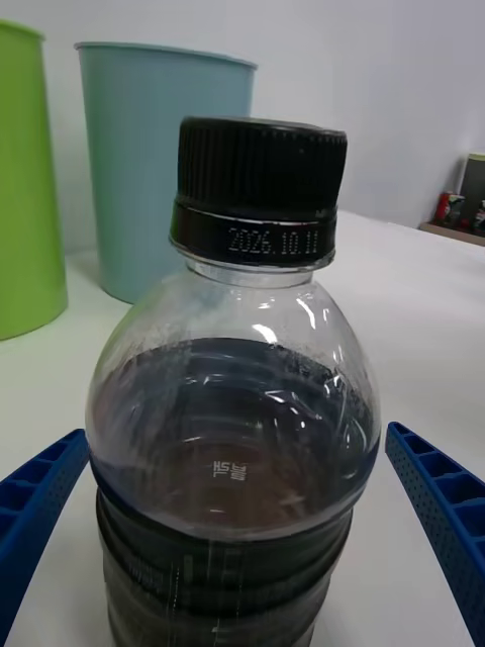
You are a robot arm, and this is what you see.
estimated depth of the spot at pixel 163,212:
14.1 in
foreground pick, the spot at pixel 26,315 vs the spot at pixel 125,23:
the spot at pixel 26,315
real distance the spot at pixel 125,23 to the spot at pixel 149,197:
9.8 in
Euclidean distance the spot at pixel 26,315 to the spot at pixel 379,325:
13.2 in
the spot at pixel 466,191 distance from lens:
53.2 in
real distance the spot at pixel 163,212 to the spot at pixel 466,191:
53.2 in
